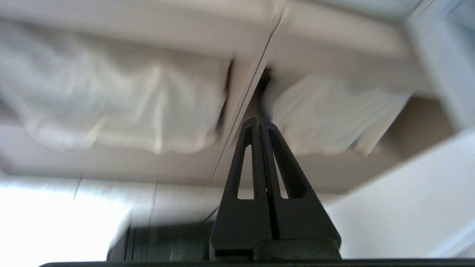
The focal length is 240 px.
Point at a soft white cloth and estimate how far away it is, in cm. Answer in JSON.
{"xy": [334, 113], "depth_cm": 86.4}
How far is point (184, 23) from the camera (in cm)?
47.0
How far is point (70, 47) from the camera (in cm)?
67.6
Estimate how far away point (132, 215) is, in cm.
104.3
